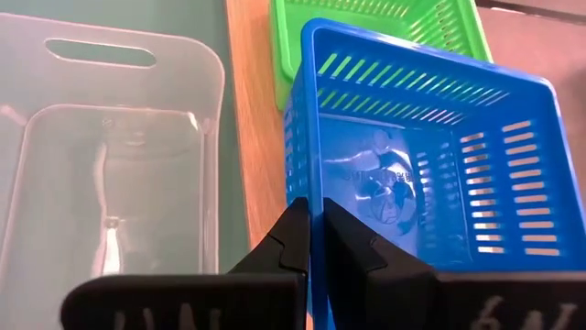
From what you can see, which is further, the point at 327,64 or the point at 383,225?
the point at 383,225

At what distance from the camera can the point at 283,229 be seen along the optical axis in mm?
79

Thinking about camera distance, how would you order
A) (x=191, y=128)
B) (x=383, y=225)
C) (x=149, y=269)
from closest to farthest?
(x=383, y=225) < (x=149, y=269) < (x=191, y=128)

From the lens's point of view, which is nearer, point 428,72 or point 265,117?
point 428,72

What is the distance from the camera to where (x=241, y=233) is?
0.227m

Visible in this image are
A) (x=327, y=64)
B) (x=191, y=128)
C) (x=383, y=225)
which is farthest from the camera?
(x=191, y=128)

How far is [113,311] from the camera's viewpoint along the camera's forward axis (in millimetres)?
34

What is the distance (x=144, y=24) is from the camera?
254mm

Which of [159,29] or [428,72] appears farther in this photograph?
[159,29]

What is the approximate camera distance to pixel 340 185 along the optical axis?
169 mm

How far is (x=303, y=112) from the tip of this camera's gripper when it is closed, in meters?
0.039

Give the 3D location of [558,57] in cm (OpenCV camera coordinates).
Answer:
(161.8, -64.8, 178.7)

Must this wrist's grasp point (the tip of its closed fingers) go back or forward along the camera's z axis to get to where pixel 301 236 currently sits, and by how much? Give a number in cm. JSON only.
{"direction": "back", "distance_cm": 3.4}

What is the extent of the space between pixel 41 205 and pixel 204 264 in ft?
0.373

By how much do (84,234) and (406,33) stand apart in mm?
328

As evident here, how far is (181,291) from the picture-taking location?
34mm

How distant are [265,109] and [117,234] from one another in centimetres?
13.3

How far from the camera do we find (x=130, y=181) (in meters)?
0.215

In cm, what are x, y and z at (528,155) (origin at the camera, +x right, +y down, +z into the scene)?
(13.7, -0.5, 17.0)

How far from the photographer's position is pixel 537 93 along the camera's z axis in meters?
0.167

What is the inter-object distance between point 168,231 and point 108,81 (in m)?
0.125

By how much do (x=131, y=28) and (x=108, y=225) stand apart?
163mm

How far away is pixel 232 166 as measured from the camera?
0.787 ft

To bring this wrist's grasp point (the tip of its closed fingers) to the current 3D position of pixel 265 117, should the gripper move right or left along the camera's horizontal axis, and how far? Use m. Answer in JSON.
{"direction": "left", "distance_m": 0.028}

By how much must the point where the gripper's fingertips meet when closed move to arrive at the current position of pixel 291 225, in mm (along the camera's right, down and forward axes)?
(-10, -2, -27)

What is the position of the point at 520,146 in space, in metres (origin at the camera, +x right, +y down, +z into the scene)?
(0.136, -0.011, 0.174)

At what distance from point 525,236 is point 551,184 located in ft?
0.107
